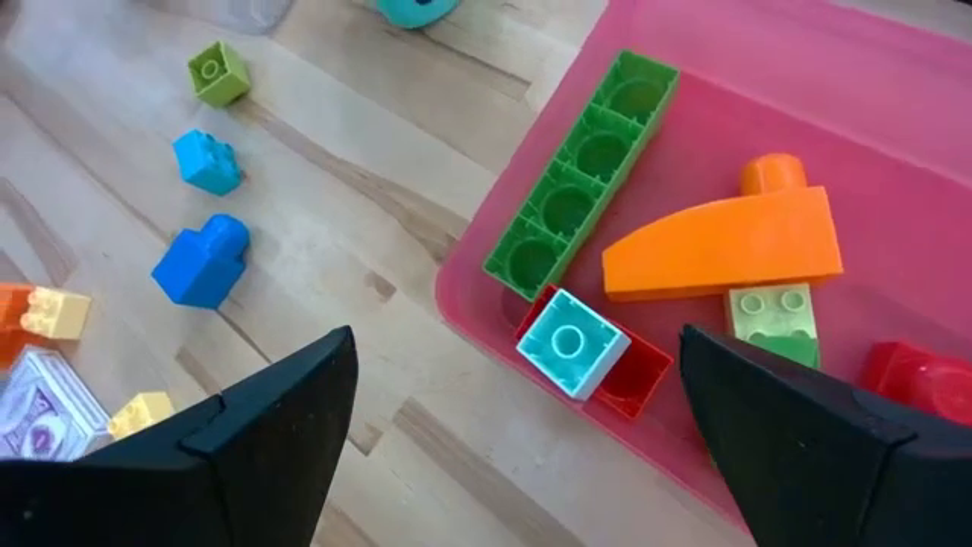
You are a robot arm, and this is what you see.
Query: Does the red block at (629, 385) appear on the left or right relative to the tool tip?
Result: right
Query: Does the orange block at (757, 237) appear on the left or right relative to the tool tip?
Result: right
Query: Does the pink tray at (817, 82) appear on the left or right relative to the tool tip?
Result: right
Query: Does the light-blue block at (571, 344) appear on the left or right relative to the tool tip?
Result: right
Query: The orange block at (757, 237): how far in front of the fingers, along the direction the hand points?
Result: 4 in
Query: In the direction the gripper is pointing, how far off is the red block at (629, 385)?
Result: 4 in
